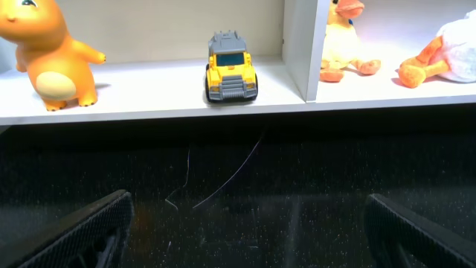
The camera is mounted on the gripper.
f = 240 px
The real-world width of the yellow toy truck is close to 5.4 centimetres.
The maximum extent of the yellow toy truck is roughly 8.4 centimetres.
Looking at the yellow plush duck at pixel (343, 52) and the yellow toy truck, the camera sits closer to the yellow toy truck.
